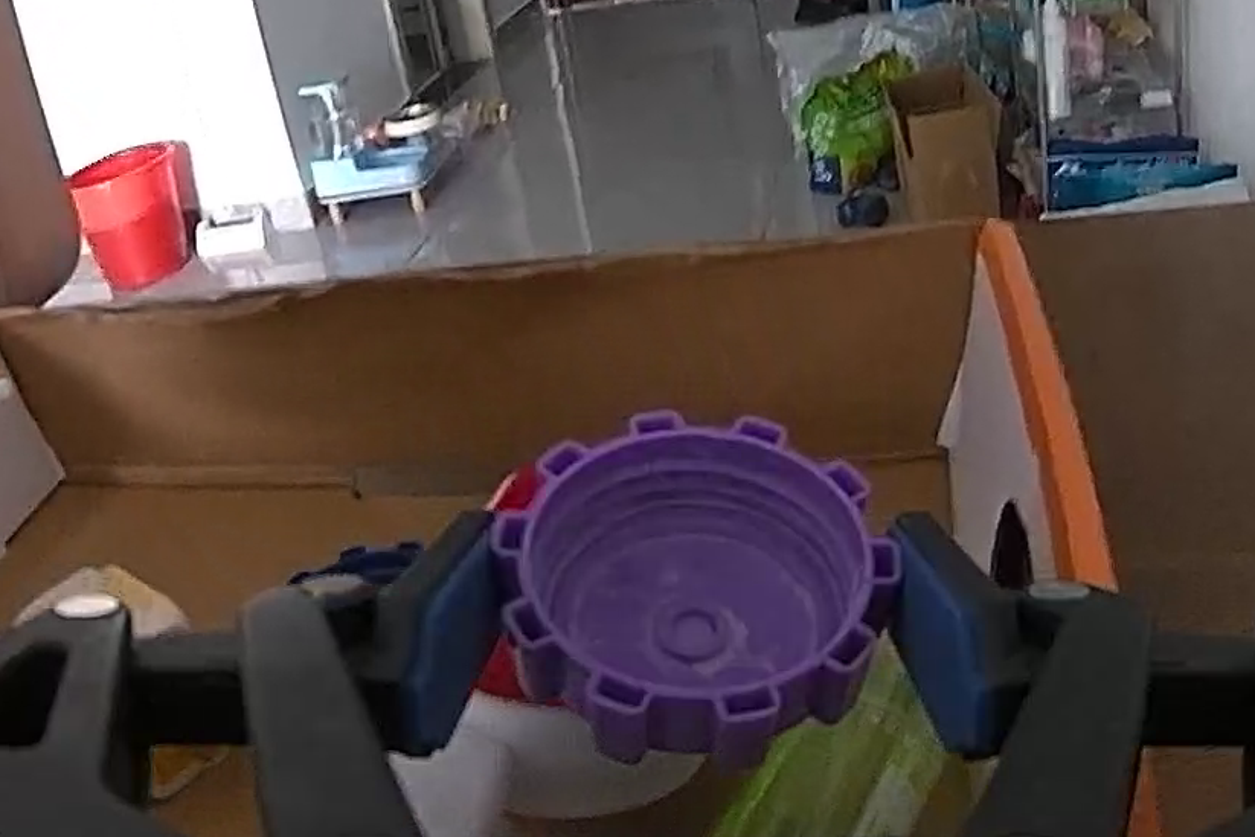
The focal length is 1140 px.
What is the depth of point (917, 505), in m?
0.286
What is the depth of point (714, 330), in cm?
29.7
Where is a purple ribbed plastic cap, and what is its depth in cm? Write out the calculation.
Location: (696, 583)
Edge pixels: (501, 581), (893, 598)
Span in pixels = √((893 - 501)² + (598 - 581)²) = 392 px
True span ≈ 4.4 cm
Distance = focal length × true span / span in pixels = 1140 × 4.4 / 392 = 12.8 cm
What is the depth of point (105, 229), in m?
2.590
